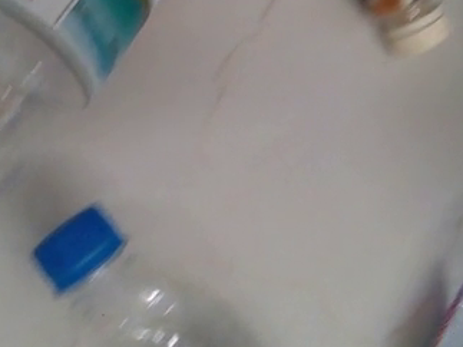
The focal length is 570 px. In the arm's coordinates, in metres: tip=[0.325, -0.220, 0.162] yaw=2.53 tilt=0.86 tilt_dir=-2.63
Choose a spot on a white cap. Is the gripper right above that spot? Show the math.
White cap: pixel (419, 36)
Where the gripper would land: (27, 310)
Offset right in the image ≈ 0.194 m
Offset up in the image ≈ 0.137 m
Image right, in the arm's axes = (cos(yaw), sin(yaw)) = (cos(2.53), sin(2.53)) = (-0.819, 0.574)
Image up, in the arm's axes = (-sin(yaw), cos(yaw)) = (-0.574, -0.819)
Move = offset right * image right + offset up * image up = 0.194 * (-0.819, 0.574) + 0.137 * (-0.574, -0.819) = (-0.238, -0.001) m
New position = tip + move = (0.325, -0.220) + (-0.238, -0.001) = (0.087, -0.221) m
Length of the move = sqrt((-0.238)^2 + (-0.001)^2) = 0.238 m
Lined up (within 0.02 m)? 0.238 >= 0.02, so no
